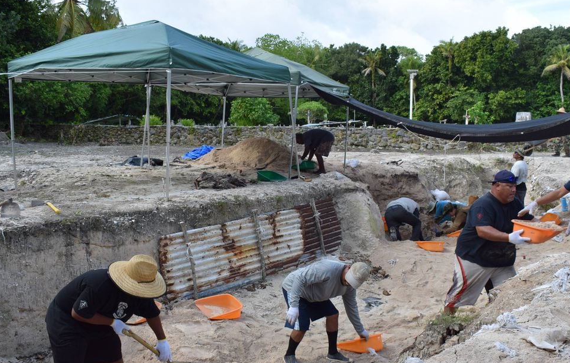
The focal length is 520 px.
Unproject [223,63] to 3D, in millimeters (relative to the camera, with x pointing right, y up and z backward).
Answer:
(-792, 1519, -6707)

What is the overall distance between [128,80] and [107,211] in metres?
4.42

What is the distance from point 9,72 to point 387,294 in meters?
5.66

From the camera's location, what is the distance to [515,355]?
3034 millimetres

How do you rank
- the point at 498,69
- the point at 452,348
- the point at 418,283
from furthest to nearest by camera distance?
the point at 498,69 → the point at 418,283 → the point at 452,348

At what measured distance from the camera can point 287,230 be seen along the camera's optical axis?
23.4ft

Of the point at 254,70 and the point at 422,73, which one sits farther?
the point at 422,73

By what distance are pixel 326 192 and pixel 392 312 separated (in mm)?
2721

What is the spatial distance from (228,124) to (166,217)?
2033cm

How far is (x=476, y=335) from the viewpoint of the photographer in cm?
341

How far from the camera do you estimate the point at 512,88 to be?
104ft

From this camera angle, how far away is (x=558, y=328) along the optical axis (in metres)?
3.19

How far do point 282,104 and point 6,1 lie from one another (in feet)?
55.1

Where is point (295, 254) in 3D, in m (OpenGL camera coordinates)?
(0.14, -1.02, -7.17)

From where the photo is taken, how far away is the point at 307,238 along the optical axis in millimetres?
7416

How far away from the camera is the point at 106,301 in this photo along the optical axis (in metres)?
3.32

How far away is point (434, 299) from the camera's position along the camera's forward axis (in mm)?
6194

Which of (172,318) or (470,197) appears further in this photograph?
(470,197)

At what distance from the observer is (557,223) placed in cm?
754

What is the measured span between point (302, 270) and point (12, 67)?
4.96 meters

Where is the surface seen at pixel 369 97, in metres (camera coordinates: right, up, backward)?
(5.94, 5.93, -36.37)

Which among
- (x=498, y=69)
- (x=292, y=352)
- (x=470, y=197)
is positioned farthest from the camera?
(x=498, y=69)

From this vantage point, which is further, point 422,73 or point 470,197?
point 422,73
